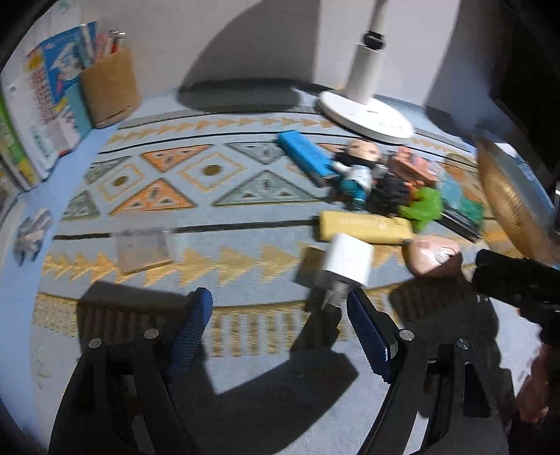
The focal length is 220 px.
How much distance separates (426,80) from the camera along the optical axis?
0.285 metres

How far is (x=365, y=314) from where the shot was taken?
0.286ft

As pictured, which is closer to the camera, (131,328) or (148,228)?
(131,328)

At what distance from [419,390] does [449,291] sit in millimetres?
140

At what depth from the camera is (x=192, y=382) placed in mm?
92

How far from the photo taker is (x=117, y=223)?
0.470ft

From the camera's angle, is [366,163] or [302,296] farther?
[366,163]

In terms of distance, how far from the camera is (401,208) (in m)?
0.157

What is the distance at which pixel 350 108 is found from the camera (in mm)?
262

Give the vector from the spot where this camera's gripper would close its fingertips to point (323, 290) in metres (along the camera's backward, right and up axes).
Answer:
(-0.001, 0.030, -0.002)

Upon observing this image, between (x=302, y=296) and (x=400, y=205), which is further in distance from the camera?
(x=400, y=205)

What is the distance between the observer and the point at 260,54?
267 millimetres

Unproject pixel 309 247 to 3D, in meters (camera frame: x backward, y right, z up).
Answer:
(-0.148, 0.022, -0.010)

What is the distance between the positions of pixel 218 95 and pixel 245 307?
0.319 metres

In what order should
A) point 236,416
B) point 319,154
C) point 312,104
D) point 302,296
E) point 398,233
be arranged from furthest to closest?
1. point 312,104
2. point 319,154
3. point 398,233
4. point 302,296
5. point 236,416

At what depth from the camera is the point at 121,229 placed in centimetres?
14.1

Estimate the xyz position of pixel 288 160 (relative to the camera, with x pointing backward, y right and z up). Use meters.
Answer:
(-0.201, 0.011, 0.071)

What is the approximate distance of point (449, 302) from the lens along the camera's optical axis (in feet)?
0.425

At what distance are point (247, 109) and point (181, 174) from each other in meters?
0.148

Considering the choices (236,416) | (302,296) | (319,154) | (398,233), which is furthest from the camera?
(319,154)

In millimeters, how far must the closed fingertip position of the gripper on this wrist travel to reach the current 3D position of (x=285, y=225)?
49

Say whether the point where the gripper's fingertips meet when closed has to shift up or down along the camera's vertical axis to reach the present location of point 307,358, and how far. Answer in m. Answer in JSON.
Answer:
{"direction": "down", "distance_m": 0.037}

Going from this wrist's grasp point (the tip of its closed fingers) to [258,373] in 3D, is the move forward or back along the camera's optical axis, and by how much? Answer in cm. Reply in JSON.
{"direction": "back", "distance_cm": 3.0}

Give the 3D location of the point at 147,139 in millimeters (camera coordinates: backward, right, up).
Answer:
(-211, -159, 115)

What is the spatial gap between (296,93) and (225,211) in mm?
274

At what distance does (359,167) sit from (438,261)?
103 millimetres

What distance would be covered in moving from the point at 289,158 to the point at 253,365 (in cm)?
18.0
